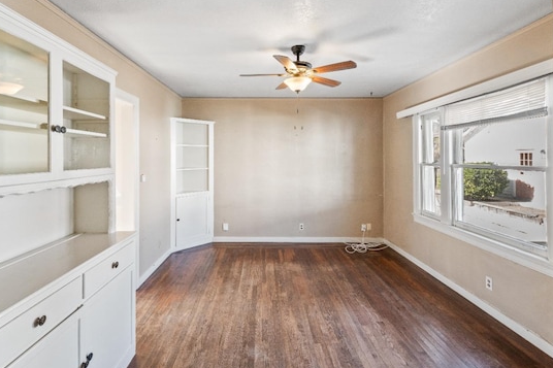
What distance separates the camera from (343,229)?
5.36 meters

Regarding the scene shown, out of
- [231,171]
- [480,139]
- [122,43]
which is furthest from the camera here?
[231,171]

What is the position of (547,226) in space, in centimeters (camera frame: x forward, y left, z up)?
(240, -210, -32)

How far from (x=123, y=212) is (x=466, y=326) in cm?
360

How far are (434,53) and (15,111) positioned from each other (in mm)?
3499

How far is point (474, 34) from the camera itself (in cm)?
259

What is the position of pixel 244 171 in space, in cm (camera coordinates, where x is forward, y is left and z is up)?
(527, 59, 23)

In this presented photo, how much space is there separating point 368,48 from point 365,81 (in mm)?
1300

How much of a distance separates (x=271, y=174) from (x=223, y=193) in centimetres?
92

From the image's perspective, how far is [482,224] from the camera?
3236mm

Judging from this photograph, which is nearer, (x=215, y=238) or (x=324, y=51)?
(x=324, y=51)

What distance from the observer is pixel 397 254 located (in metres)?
4.77

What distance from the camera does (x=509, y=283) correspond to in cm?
273

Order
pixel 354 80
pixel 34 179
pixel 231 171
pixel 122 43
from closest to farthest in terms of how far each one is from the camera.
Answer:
1. pixel 34 179
2. pixel 122 43
3. pixel 354 80
4. pixel 231 171

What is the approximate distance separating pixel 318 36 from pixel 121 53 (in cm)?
199

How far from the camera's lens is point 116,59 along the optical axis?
289 centimetres

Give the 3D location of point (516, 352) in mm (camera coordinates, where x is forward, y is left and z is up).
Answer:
(2401, -1834, -1284)

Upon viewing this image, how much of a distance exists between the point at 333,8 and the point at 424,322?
2.77 m

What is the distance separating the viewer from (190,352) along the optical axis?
2.32m

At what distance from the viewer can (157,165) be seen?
13.4 ft

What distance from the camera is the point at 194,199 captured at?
4925mm

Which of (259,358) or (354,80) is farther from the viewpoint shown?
(354,80)

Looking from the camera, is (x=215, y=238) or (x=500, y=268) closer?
(x=500, y=268)
